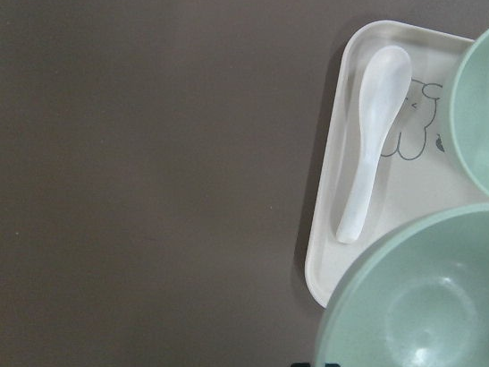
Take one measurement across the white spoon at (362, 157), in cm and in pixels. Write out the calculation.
Physical size ≈ 14.8 cm
Edge pixels: (338, 240), (396, 45)
Apparent size = √((396 - 338)² + (240 - 45)²) = 203 px
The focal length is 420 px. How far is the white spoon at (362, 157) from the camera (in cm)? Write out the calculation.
Distance from the camera = focal length × physical size / apparent size = 420 × 14.8 / 203 = 30.6 cm
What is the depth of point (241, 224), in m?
0.310
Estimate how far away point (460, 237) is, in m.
0.184
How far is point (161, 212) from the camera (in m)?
0.301
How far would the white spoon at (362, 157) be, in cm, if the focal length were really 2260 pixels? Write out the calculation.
Distance from the camera = focal length × physical size / apparent size = 2260 × 14.8 / 203 = 164.8 cm
